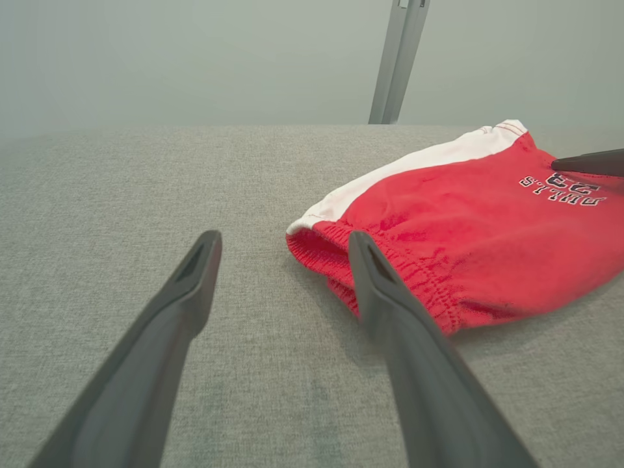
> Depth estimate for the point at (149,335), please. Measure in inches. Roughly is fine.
3 in
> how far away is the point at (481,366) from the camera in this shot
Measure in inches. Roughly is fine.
7 in
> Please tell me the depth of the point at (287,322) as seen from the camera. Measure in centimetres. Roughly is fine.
17 cm
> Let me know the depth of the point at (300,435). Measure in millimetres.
139 mm
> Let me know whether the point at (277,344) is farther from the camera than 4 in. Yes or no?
Yes
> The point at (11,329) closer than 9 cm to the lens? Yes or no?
No
